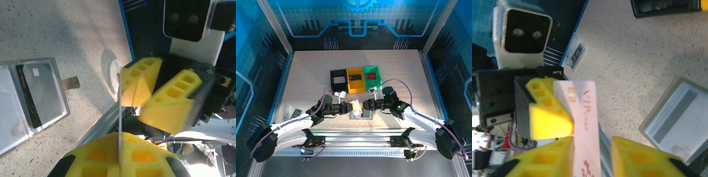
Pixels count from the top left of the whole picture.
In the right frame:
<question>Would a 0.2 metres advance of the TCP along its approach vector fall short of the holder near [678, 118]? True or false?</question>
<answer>False</answer>
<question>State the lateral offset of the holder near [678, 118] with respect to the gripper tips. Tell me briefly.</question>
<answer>Just about 0.115 metres right.</answer>
